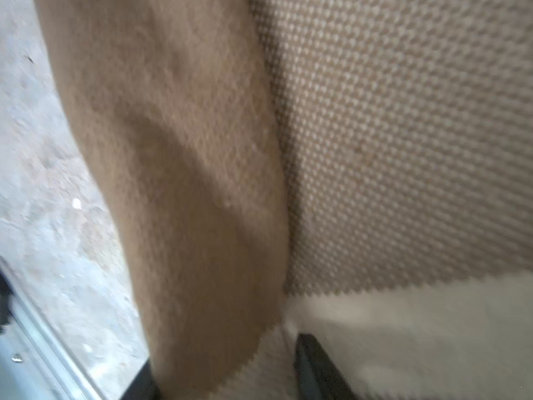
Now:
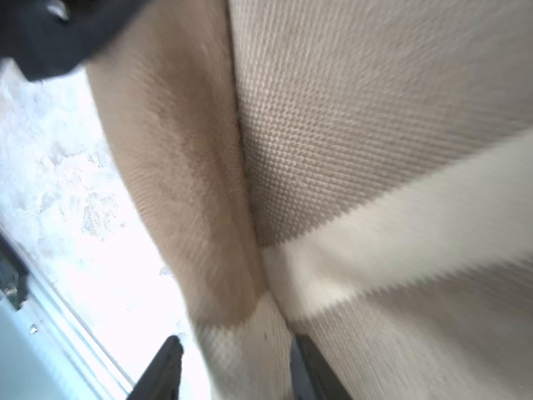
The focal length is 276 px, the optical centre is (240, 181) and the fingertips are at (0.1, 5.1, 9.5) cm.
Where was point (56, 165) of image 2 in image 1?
[48, 169]
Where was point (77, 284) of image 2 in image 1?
[71, 315]
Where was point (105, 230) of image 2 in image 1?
[108, 255]
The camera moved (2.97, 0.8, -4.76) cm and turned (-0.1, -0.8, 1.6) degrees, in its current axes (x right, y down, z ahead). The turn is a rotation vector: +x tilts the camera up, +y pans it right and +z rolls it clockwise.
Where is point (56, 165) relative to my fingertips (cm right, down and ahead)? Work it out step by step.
In image 1: (48, 169)
Lens distortion: small
Without the rotation = (48, 169) rotated by (0.1, 0.8, -1.6) degrees = (53, 174)
Parallax in y = 174 - 165 = 9 px, too small to triangulate
Estimated depth: about 23.5 cm
Right of the camera = (x - centre x) * depth / focal length = (56 - 240) * 23.5 / 276 = -15.7 cm
Down from the camera = (y - centre y) * depth / focal length = (165 - 181) * 23.5 / 276 = -1.4 cm
Offset = (right, down, depth) - fingertips = (-15.7, -1.4, 23.5) - (0.1, 5.1, 9.5) = (-15.8, -6.5, 14.0) cm
Between the fingers? no
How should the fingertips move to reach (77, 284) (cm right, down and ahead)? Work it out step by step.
In image 1: (71, 315)
Lens distortion: small
Without the rotation = (71, 315) rotated by (0.1, 0.8, -1.6) degrees = (80, 318)
Parallax in y = 318 - 284 = 34 px
Pixels from centre = 318 - 181 = 137 px
Depth = (focal length * move down - pixels from centre * move ahead) / parallax = (276 * 0.8 - 137 * (-4.76)) / 34 = (220.8 - (-652.12)) / 34 = 872.92 / 34 = 25.7 cm
Right of the camera: about -15.2 cm
Down from the camera: about 9.0 cm
Offset = (right, down, depth) - fingertips = (-15.2, 9.0, 25.7) - (0.1, 5.1, 9.5) = (-15.3, 3.9, 16.2) cm
Between the fingers? no
